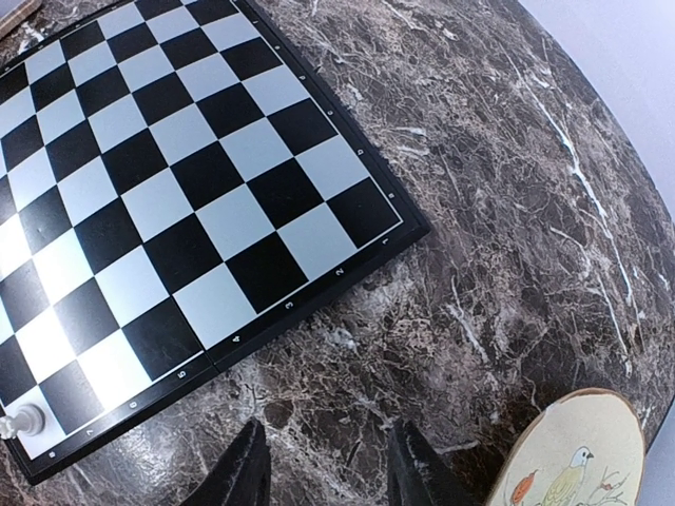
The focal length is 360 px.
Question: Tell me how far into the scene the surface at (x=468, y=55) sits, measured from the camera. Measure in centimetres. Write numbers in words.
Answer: twenty-seven centimetres

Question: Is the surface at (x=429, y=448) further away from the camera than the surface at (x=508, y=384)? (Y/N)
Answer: N

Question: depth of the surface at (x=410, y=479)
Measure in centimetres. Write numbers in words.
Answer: seven centimetres

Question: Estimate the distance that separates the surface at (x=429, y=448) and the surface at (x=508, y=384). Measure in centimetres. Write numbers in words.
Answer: seventeen centimetres

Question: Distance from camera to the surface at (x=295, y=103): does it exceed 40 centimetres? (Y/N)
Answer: N

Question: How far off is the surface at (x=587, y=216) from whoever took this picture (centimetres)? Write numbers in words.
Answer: twenty-six centimetres

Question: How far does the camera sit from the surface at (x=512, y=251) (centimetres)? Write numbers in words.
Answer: twenty-three centimetres

